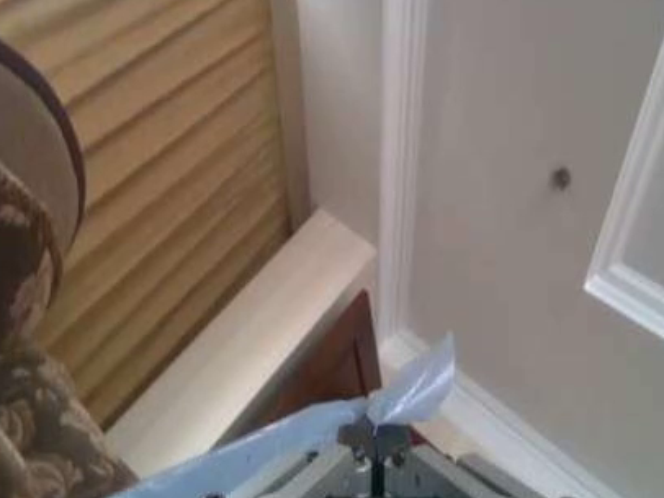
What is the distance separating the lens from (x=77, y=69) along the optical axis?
2230 mm

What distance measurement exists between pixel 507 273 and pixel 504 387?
2.193ft

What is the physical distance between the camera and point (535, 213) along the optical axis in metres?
2.431

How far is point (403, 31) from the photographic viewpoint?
93.02 inches

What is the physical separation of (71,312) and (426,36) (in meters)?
2.014

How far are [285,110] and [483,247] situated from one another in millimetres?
1296

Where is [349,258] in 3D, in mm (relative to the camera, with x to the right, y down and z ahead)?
(97, 41, 2963)

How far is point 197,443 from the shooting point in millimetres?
2448

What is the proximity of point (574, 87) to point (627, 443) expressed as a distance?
4.753 ft

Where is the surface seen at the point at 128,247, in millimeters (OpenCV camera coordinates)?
(-1047, -6, 2763)

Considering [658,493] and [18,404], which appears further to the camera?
[658,493]

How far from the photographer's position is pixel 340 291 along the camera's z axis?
284.8 cm

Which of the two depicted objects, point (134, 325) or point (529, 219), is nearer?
point (529, 219)

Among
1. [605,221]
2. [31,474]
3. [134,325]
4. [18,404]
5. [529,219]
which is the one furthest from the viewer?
[134,325]

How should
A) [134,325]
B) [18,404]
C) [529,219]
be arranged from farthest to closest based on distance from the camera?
[134,325] > [529,219] > [18,404]

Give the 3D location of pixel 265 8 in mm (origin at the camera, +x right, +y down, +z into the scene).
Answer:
(-356, -974, 2901)

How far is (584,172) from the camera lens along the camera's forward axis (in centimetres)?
217.7

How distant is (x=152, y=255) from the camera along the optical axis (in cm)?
290.3

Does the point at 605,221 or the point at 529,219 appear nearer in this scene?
the point at 605,221

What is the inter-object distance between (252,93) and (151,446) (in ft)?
4.958

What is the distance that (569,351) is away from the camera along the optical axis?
2.639m

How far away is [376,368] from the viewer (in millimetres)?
3041

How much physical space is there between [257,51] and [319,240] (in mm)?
859
